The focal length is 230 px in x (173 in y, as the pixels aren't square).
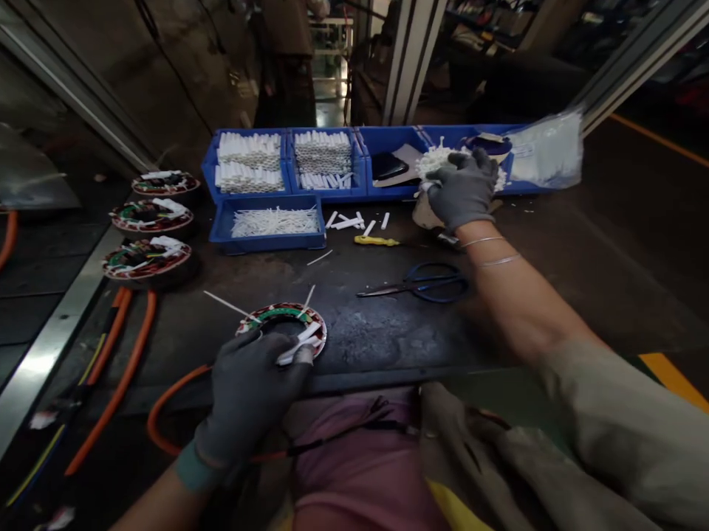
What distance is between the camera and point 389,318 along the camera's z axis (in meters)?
0.380

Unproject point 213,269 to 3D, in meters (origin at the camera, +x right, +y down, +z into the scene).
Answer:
(-0.263, 0.009, 0.432)

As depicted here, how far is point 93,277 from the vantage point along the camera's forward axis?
1.383ft

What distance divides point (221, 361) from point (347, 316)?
18.7 centimetres

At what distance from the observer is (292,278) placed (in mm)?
423

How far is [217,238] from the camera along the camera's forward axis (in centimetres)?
39.7

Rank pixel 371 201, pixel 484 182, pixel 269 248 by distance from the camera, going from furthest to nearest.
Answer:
1. pixel 371 201
2. pixel 269 248
3. pixel 484 182

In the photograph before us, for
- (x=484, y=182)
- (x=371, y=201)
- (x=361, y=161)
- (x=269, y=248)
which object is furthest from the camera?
(x=371, y=201)

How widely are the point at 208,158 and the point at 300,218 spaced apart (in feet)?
0.773

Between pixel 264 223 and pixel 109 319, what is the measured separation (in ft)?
1.050

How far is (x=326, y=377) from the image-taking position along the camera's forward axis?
32.0cm

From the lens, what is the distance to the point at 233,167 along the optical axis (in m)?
0.460

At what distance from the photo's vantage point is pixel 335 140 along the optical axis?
52.9 centimetres

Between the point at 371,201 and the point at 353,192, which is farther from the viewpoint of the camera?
the point at 371,201

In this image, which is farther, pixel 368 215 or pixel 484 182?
pixel 368 215

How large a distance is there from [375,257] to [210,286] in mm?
306

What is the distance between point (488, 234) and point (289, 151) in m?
0.436

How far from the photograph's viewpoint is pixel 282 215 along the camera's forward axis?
0.474m

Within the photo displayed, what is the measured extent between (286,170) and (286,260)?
9.29 inches

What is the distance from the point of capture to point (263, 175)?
0.482m

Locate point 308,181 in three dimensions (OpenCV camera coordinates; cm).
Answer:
(-11.4, -27.5, 56.5)

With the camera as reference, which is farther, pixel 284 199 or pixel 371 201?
pixel 371 201

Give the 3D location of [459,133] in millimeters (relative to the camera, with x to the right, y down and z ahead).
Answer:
(256, -428, 561)
